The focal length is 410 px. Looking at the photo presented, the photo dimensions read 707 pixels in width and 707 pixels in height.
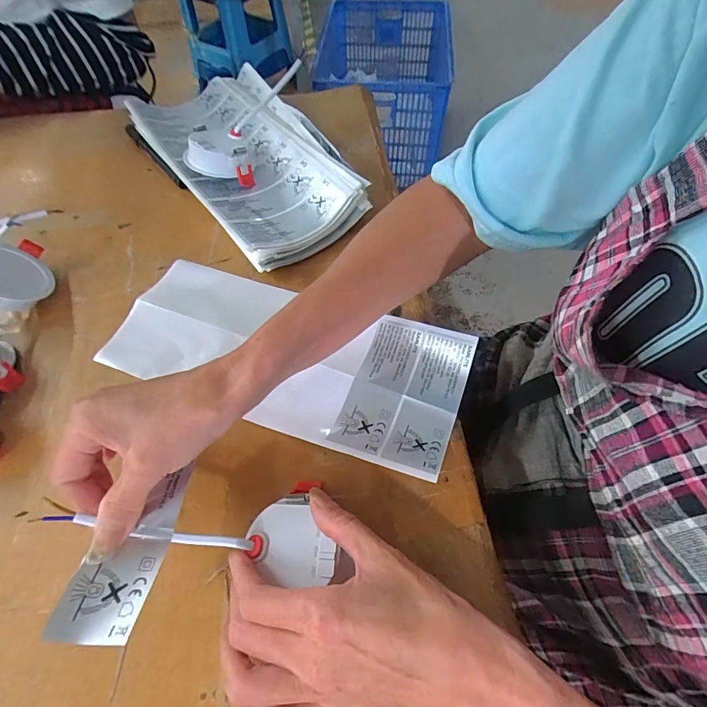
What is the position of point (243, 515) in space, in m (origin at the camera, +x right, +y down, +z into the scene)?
(-0.075, 0.110, 0.279)

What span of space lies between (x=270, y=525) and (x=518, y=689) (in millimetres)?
149

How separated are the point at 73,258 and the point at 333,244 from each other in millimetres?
261

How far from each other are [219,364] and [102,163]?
0.425 meters

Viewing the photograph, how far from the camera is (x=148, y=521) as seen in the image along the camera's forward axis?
9.31 inches

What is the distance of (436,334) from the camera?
33.4 centimetres

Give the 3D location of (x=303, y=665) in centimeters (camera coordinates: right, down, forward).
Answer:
(-2.3, 14.4, 18.9)

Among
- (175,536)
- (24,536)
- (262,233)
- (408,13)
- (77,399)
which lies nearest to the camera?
(175,536)

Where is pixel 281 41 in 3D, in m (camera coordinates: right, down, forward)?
(-0.350, -1.526, 2.003)

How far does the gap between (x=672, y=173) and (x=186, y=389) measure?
0.261 meters

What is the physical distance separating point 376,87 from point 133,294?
1317mm

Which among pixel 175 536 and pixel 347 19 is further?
pixel 347 19

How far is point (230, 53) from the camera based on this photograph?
208.3 cm

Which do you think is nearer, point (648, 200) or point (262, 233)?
point (648, 200)

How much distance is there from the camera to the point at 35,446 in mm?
311

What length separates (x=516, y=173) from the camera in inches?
9.83

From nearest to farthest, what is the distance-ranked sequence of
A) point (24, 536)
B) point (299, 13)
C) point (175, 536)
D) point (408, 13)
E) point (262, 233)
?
point (175, 536), point (24, 536), point (262, 233), point (299, 13), point (408, 13)

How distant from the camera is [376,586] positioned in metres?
0.203

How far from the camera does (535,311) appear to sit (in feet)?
4.340

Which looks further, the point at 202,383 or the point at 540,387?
the point at 540,387

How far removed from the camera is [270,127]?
478 millimetres

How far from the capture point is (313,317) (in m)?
0.258

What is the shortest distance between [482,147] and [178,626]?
0.361 metres
